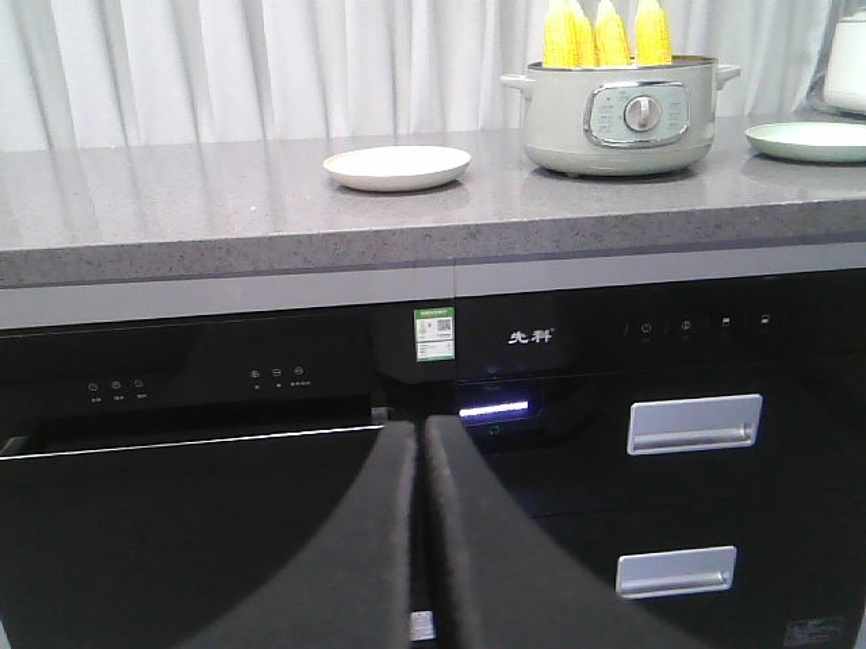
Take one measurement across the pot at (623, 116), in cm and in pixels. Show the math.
Physical span ≈ 22.8 cm
Edge pixels: (523, 121), (714, 113)
Apparent span = √((714 - 523)² + (121 - 113)²) = 191 px
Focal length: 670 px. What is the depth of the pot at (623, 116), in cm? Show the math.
Depth = focal length × physical span / apparent span = 670 × 22.8 / 191 = 80.0 cm
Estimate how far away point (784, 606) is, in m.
0.963
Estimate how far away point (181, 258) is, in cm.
69.0
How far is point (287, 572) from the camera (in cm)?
7.2
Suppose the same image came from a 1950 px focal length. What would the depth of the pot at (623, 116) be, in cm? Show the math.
Depth = focal length × physical span / apparent span = 1950 × 22.8 / 191 = 232.8 cm
